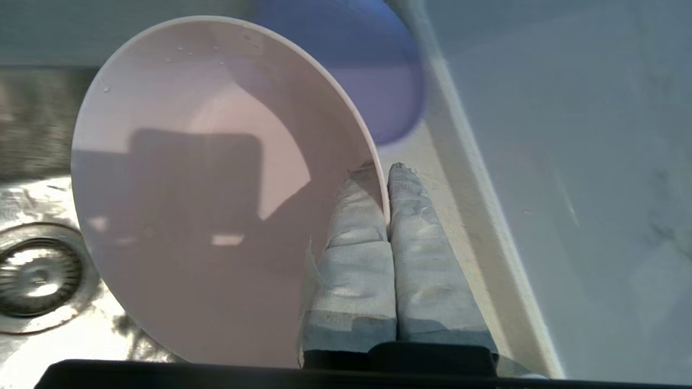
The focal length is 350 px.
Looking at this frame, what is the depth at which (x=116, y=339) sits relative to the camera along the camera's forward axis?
1.308ft

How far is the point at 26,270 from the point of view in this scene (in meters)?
0.38

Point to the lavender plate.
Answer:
(373,81)

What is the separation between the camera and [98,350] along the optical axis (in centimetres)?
39.2

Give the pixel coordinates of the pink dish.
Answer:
(216,189)
